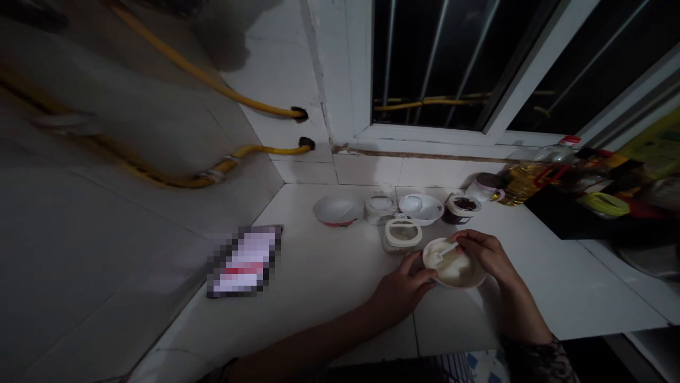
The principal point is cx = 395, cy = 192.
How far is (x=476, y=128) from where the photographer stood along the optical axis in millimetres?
502

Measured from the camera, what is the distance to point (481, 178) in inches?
21.46

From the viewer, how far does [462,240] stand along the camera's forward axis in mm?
319

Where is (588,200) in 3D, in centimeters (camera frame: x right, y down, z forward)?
(48.4, 2.7, 41.8)

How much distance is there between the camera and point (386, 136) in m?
0.456

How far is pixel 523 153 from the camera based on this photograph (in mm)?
504

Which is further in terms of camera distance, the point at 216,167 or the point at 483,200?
the point at 483,200

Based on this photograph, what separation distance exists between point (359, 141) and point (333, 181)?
19.5 centimetres

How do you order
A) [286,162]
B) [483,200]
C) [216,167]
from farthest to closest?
1. [483,200]
2. [286,162]
3. [216,167]

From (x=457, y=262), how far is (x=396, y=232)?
153 millimetres

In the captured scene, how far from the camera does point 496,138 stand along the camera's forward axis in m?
0.490

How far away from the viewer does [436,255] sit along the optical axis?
13.29 inches

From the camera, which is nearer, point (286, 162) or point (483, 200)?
point (286, 162)

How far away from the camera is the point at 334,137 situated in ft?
1.454

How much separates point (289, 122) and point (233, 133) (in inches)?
4.34

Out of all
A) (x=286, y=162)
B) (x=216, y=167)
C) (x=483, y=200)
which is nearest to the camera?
(x=216, y=167)

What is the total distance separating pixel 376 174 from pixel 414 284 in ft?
1.285

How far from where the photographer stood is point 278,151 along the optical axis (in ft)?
1.393

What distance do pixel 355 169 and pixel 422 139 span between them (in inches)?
8.85

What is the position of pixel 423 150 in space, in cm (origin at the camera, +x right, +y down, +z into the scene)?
(8.0, -16.6, 49.0)

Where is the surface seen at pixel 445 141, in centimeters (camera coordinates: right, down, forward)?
(14.3, -19.5, 48.0)

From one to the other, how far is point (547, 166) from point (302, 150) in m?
0.663

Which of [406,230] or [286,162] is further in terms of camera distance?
[286,162]
